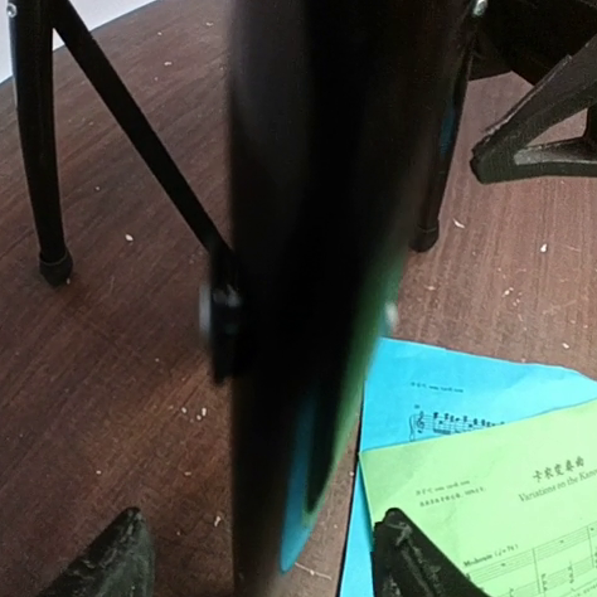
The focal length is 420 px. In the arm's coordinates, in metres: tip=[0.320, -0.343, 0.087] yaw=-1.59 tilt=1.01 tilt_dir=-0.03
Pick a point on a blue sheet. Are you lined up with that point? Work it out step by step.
Blue sheet: at (425, 391)
Spot straight below the gripper: (257, 544)
Gap right in the image ≈ 0.081 m
Gap up in the image ≈ 0.069 m
Image right, in the arm's axes = (cos(yaw), sin(yaw)) = (cos(-1.59), sin(-1.59)) = (-0.019, -1.000)
Image up, in the arm's axes = (-sin(yaw), cos(yaw)) = (1.000, -0.019)
Move = gap right × image right + gap up × image up = 0.081 × (-0.019, -1.000) + 0.069 × (1.000, -0.019) = (0.067, -0.082) m
Target = tip + move = (0.320, -0.343) + (0.067, -0.082) = (0.387, -0.425) m
Distance to move = √(0.067² + (-0.082)²) = 0.106 m
Lined up (within 0.02 m)? 0.106 ≥ 0.02, so no
